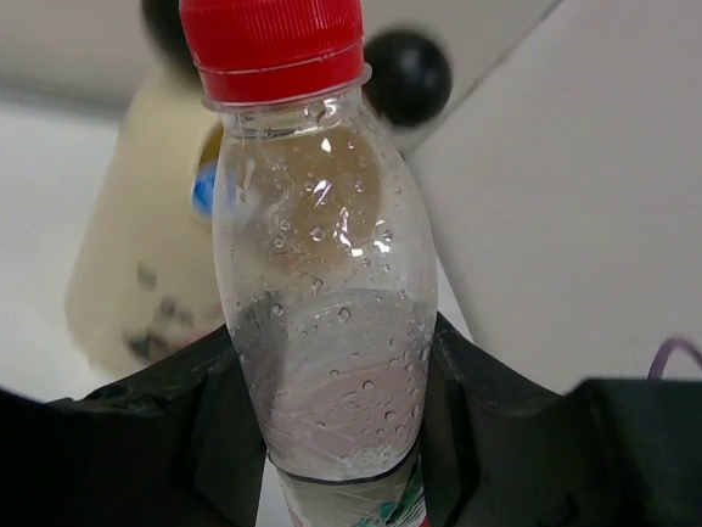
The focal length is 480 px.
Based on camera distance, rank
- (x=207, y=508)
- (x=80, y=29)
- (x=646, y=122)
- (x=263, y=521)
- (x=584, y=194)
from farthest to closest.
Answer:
(x=584, y=194) → (x=646, y=122) → (x=80, y=29) → (x=263, y=521) → (x=207, y=508)

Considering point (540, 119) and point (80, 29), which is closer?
point (80, 29)

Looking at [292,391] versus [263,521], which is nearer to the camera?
[292,391]

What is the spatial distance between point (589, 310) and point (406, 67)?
499 millimetres

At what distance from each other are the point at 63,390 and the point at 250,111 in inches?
18.53

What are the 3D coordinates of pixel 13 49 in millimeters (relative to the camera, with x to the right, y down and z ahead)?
(-368, -234, 526)

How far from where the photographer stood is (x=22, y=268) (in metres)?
0.486

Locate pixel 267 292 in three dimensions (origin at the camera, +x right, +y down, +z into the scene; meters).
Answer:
(-0.016, 0.005, 0.090)

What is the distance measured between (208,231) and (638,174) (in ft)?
1.885

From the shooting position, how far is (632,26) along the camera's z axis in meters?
0.615

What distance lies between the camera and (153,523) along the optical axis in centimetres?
6.9

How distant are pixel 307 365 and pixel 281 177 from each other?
0.036 metres

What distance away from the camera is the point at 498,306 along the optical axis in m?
0.781

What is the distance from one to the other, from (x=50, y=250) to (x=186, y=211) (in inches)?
12.81

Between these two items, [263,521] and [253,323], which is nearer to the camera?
[253,323]

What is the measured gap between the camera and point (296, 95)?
0.254 feet

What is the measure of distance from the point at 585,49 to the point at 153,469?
0.778 metres

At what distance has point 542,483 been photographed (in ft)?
0.154

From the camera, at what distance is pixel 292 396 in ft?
0.315

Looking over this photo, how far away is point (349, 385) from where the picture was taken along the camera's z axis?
0.307 feet

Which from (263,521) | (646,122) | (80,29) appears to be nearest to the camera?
(263,521)

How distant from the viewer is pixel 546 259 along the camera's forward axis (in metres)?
0.713

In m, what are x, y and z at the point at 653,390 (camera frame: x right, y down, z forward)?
(0.022, 0.009, 0.033)
